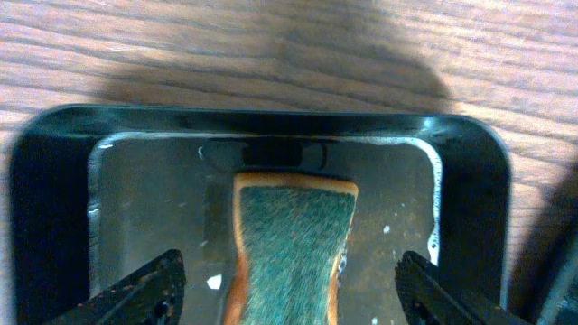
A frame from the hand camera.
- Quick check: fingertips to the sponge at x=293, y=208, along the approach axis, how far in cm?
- Around 2.5 cm.
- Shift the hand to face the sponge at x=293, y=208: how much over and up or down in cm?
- Right by 0.2 cm, up by 0.6 cm.
